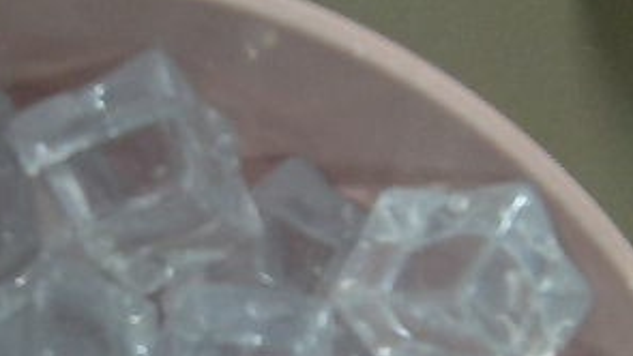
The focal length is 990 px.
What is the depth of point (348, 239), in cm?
13.6
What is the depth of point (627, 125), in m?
0.248
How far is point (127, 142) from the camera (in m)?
0.123
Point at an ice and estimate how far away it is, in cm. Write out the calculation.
Location: (462, 290)
Endpoints: (333, 289), (589, 289)
Size in pixels = 589 - 333 = 256 px
Actual size ~ 3.3 cm
Distance from the camera = focal length * actual size / size in pixels = 990 * 3.3 / 256 = 12.8 cm
